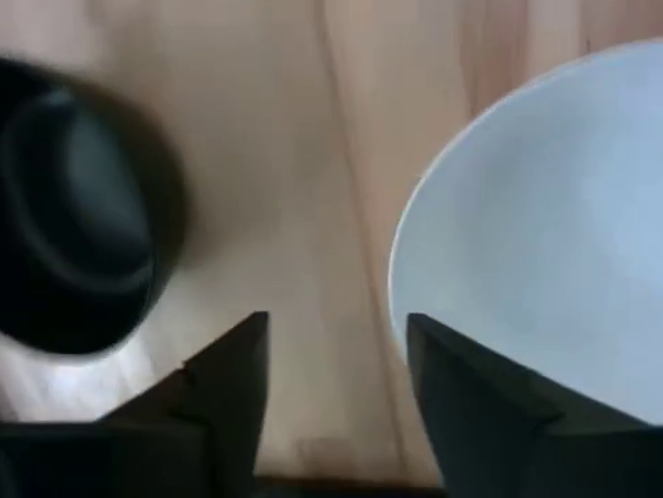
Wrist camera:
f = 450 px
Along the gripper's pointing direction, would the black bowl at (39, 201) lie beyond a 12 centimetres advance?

Yes

